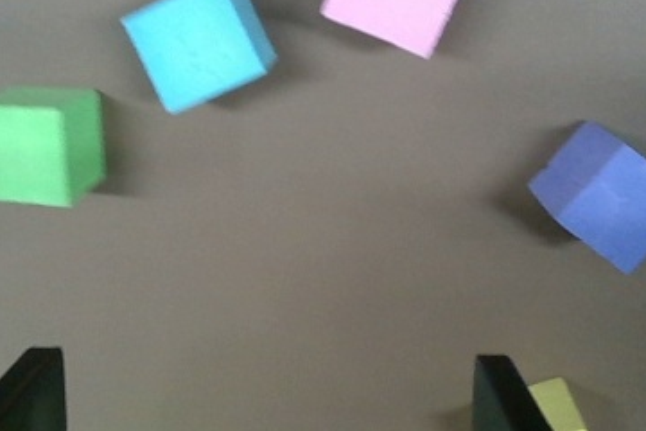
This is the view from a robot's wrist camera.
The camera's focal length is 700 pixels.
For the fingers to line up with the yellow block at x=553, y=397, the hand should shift 17.6 cm right.
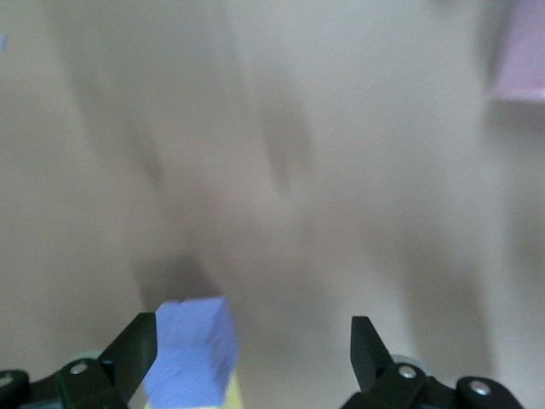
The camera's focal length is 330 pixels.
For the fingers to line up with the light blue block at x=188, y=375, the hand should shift 5.2 cm left.
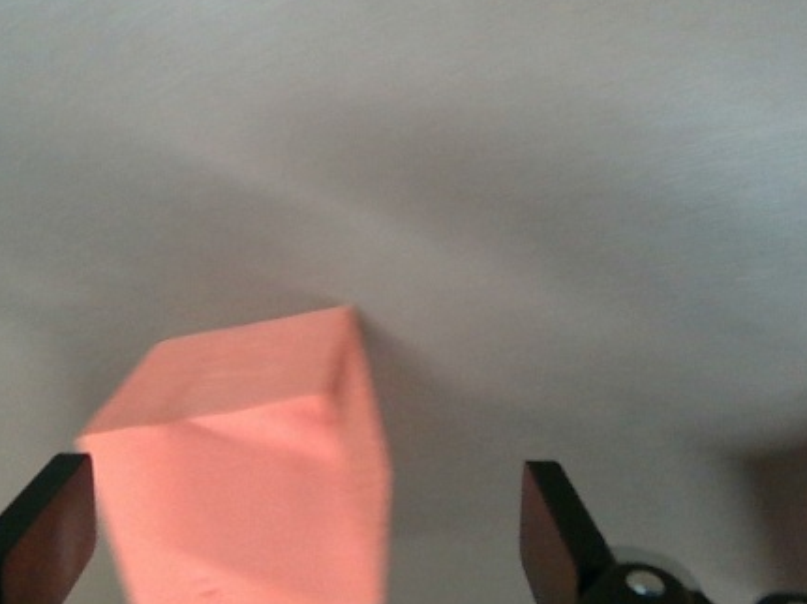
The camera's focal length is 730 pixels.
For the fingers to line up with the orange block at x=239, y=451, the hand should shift 1.7 cm left.
